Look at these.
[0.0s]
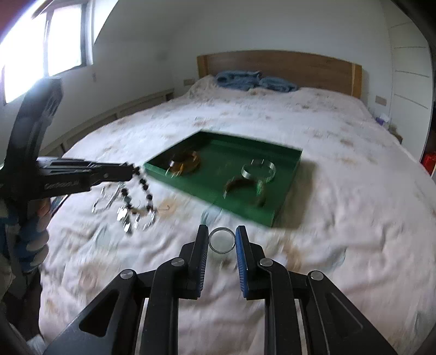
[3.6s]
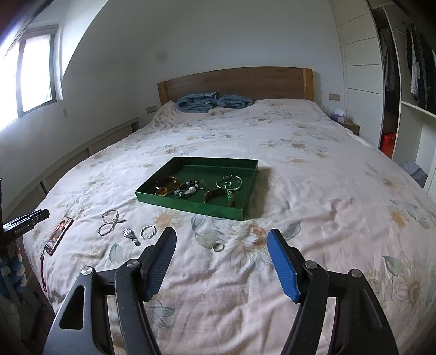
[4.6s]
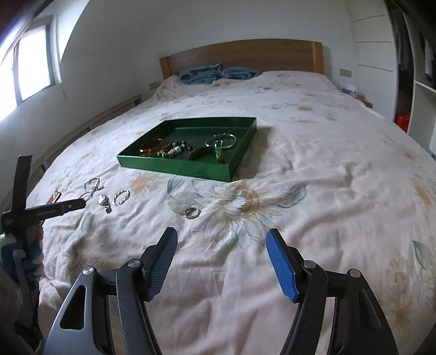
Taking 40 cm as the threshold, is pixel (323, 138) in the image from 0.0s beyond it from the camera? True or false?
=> True
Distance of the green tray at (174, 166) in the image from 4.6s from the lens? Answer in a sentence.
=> The green tray at (174, 166) in the image from 4.6s has a depth from the camera of 29.5 cm.
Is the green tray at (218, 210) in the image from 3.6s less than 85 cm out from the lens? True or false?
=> True
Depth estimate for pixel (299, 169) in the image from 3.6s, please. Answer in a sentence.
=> The z-distance from the camera to pixel (299, 169) in the image from 3.6s is 47.2 cm.
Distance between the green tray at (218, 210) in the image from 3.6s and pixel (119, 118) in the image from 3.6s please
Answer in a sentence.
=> In the real scene, the green tray at (218, 210) in the image from 3.6s and pixel (119, 118) in the image from 3.6s are separated by 207.7 cm, point to point.
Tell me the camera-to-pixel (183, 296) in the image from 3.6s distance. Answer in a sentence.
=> Measured from the camera, pixel (183, 296) in the image from 3.6s is 21.0 cm away.
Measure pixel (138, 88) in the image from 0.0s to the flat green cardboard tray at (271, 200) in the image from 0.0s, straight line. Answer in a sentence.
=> From pixel (138, 88) in the image from 0.0s to the flat green cardboard tray at (271, 200) in the image from 0.0s it is 191.9 cm.
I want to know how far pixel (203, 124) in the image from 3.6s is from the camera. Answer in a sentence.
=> Pixel (203, 124) in the image from 3.6s is at a depth of 119.0 cm.
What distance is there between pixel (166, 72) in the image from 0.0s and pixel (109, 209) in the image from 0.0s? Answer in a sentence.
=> The actual distance between pixel (166, 72) in the image from 0.0s and pixel (109, 209) in the image from 0.0s is close to 216.8 cm.
